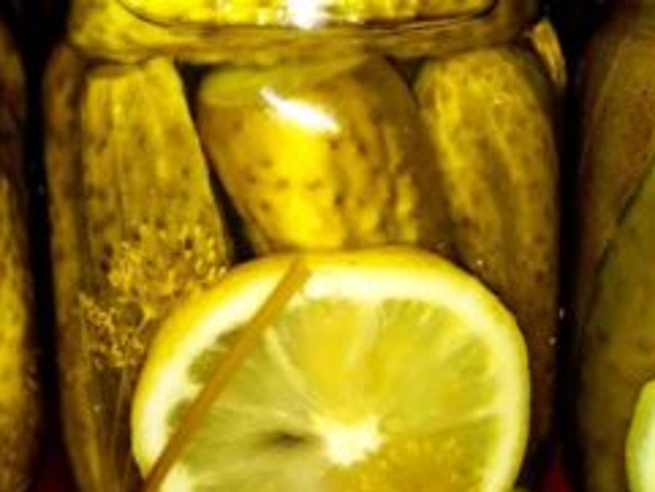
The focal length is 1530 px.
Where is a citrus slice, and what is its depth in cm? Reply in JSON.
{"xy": [338, 425], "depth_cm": 24.7}
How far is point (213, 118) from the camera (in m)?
0.237
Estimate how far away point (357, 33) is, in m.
0.239
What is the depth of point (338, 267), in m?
0.238
